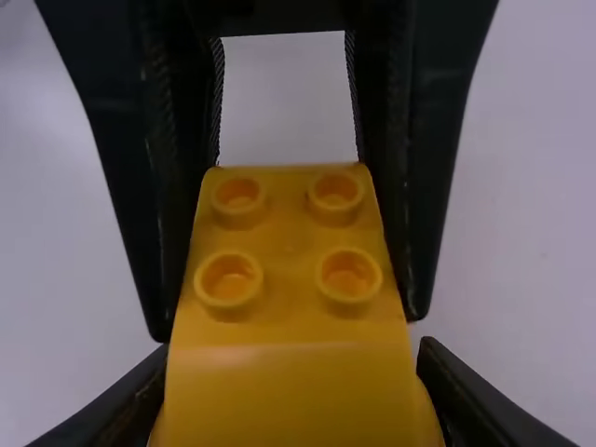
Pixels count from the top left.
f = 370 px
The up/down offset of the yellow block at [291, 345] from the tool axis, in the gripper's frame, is 1.4 inches up.
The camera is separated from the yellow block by 2.0 inches.
